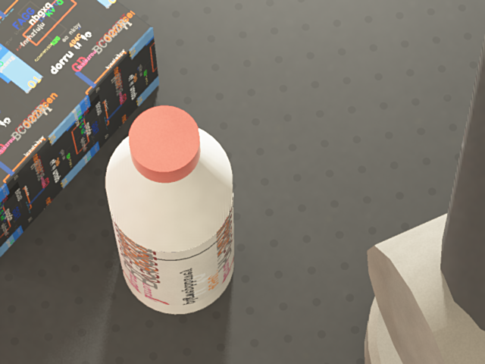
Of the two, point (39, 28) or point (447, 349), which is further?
point (39, 28)

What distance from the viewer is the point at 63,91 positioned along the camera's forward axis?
0.860 metres

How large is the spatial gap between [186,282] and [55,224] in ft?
0.316

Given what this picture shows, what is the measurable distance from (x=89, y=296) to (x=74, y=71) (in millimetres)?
114

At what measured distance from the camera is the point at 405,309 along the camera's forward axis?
0.770 meters

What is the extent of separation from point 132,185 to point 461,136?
22.1 cm

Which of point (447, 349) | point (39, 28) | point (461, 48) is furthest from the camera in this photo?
point (461, 48)

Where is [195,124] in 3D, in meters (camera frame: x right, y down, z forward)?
(-0.020, -0.024, 0.755)

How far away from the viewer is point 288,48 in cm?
94.3

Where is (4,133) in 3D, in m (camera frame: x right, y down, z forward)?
(-0.113, -0.023, 0.852)

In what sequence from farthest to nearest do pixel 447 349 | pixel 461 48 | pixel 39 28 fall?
pixel 461 48 > pixel 39 28 > pixel 447 349

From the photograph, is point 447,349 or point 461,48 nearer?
point 447,349

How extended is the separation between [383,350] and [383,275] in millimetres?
73

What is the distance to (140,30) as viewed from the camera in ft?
2.859

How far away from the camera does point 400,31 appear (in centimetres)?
94.7

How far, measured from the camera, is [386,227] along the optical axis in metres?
0.907

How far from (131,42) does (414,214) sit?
0.169 meters

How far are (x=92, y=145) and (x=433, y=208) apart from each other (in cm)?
17.6

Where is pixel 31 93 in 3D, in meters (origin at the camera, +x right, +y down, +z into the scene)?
(-0.101, -0.042, 0.860)

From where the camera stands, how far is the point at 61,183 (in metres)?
0.906

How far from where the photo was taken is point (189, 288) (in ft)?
2.805

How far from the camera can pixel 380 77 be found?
3.074ft
